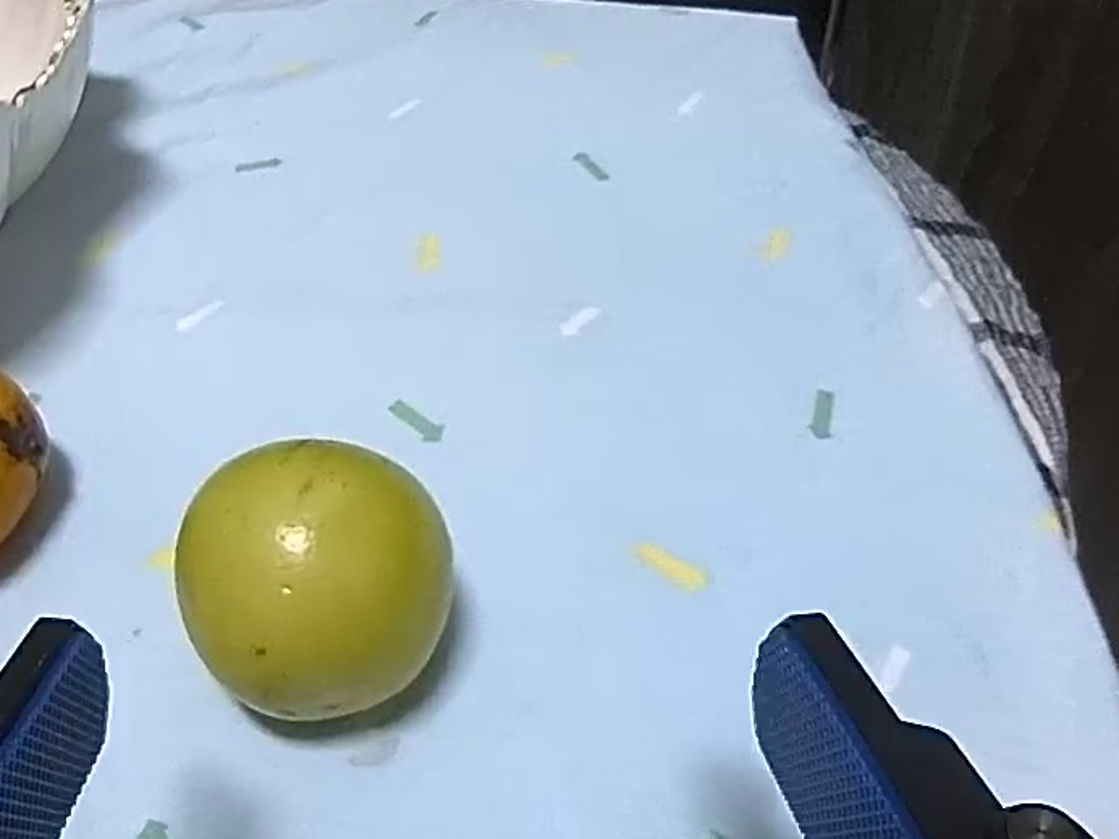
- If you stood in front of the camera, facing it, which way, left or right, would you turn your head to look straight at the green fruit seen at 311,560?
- Right
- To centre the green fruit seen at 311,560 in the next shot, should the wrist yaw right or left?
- Left
